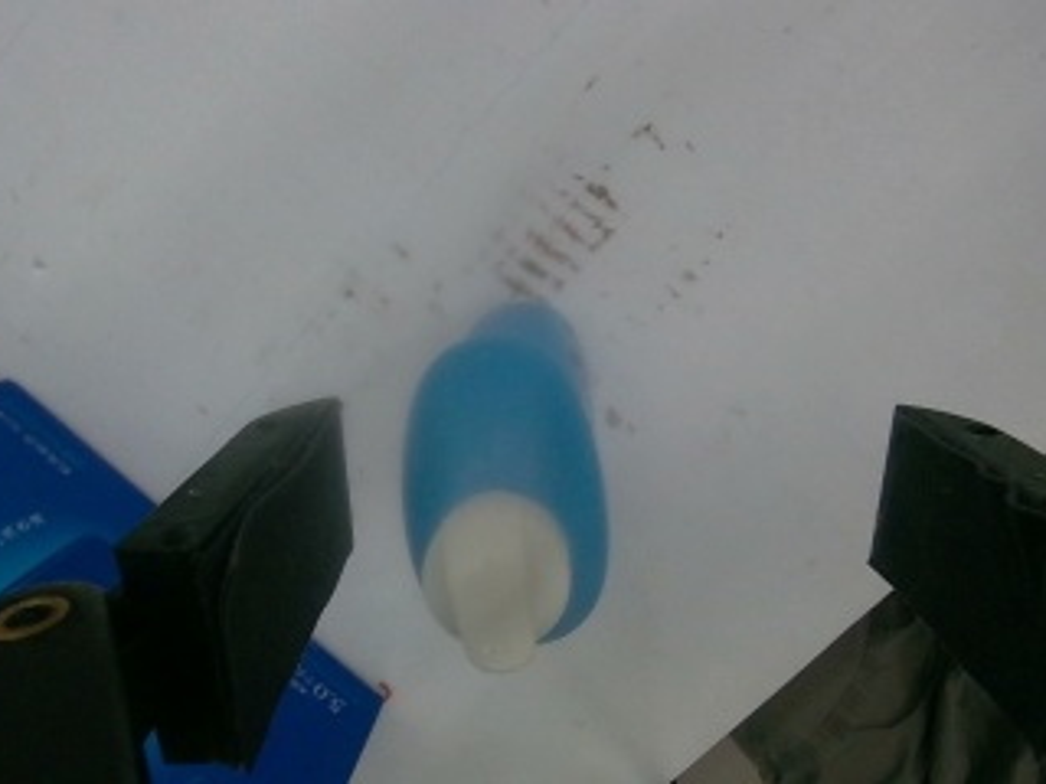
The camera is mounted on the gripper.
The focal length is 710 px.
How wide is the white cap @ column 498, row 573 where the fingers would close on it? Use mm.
33mm
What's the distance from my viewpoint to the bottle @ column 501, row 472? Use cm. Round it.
17cm
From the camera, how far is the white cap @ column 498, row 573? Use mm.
150mm
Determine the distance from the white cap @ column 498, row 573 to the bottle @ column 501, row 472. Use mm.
28mm
